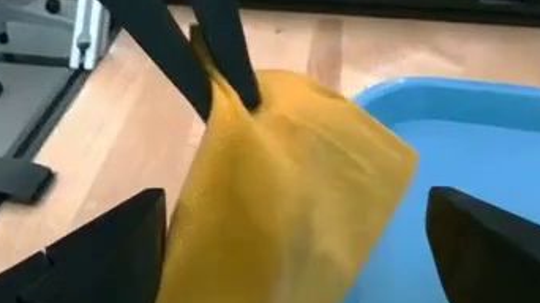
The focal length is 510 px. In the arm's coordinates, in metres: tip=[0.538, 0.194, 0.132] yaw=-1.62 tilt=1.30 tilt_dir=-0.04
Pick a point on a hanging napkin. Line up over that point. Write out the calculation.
Hanging napkin: at (275, 226)
Going straight down, the gripper lands at: (293, 239)
Offset right in the picture: about -0.004 m
Offset up in the picture: about 0.002 m
Picture right, in the arm's axes = (cos(yaw), sin(yaw)) = (cos(-1.62), sin(-1.62)) = (-0.049, -0.999)
Picture up, in the arm's axes = (-sin(yaw), cos(yaw)) = (0.999, -0.049)
Move = offset right * picture right + offset up * picture up = -0.004 * (-0.049, -0.999) + 0.002 * (0.999, -0.049) = (0.002, 0.004) m
New position = tip + move = (0.538, 0.194) + (0.002, 0.004) = (0.540, 0.198) m
Distance to move = sqrt(0.002^2 + 0.004^2) = 0.004 m
Already lined up (within 0.02 m)? 0.004 < 0.02, so yes
